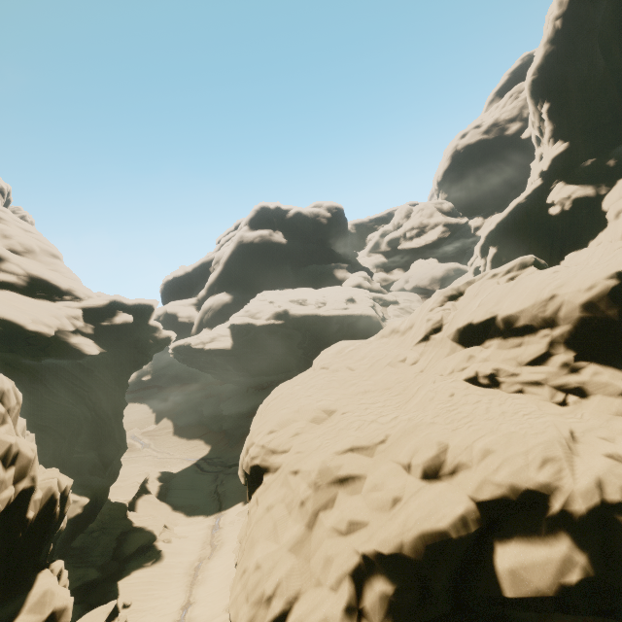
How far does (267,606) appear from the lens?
364 inches

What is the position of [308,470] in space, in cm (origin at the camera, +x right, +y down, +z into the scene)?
(-9, 624, 1214)

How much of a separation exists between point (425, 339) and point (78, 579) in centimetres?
2594

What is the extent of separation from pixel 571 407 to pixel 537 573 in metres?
5.98

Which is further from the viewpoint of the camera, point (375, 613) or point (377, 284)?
point (377, 284)

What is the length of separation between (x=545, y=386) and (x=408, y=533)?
783 centimetres

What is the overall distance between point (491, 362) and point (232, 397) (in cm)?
4669

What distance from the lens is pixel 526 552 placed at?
8055mm

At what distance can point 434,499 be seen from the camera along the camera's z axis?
9.62m

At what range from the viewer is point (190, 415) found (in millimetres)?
56531

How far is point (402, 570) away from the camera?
29.1ft

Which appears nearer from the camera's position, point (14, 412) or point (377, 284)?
point (14, 412)

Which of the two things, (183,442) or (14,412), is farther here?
(183,442)

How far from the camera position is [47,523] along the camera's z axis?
1148 cm

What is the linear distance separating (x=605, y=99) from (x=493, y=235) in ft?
59.0

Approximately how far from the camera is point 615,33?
105ft

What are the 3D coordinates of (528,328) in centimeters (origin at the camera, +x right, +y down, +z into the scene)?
(963, 80, 1379)

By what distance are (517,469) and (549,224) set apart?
135 ft

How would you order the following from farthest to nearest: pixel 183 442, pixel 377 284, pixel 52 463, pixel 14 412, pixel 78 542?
pixel 377 284
pixel 183 442
pixel 78 542
pixel 52 463
pixel 14 412

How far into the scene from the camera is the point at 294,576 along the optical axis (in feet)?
31.7

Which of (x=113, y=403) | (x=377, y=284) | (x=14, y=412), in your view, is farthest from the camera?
(x=377, y=284)

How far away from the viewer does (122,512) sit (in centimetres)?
2748

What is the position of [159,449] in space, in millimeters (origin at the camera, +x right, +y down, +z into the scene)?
(-23826, 21834, 49031)
